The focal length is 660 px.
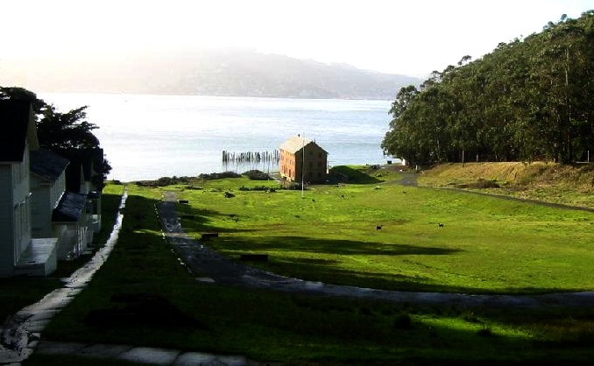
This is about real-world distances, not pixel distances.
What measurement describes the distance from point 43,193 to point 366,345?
24902 millimetres

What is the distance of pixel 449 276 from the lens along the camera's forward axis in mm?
33156

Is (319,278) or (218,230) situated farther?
(218,230)

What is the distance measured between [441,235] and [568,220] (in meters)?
15.0

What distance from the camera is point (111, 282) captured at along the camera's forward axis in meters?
26.8

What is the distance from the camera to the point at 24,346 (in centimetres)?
1579

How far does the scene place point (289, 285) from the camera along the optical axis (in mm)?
29344

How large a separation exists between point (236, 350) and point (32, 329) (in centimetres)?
572

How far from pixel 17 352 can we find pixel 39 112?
5392cm

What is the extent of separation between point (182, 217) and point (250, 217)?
7.58 meters

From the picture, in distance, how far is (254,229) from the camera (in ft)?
195

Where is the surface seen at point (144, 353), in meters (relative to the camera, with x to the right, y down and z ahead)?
(-3.57, 4.01, 15.47)

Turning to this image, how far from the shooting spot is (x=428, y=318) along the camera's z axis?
74.4 ft

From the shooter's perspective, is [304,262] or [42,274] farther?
[304,262]

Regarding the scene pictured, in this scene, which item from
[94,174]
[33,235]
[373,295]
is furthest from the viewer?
[94,174]

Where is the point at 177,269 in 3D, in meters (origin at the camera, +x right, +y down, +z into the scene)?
(-6.08, 4.39, 33.44)

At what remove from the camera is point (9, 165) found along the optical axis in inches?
1089

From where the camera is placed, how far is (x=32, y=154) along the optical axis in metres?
39.2

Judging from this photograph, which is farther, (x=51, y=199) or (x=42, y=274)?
(x=51, y=199)

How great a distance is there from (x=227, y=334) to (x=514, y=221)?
4844cm

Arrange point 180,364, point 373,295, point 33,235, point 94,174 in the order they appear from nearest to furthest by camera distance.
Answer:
1. point 180,364
2. point 373,295
3. point 33,235
4. point 94,174

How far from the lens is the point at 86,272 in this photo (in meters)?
31.6

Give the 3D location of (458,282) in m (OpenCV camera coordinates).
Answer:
(7.67, 4.72, 31.20)
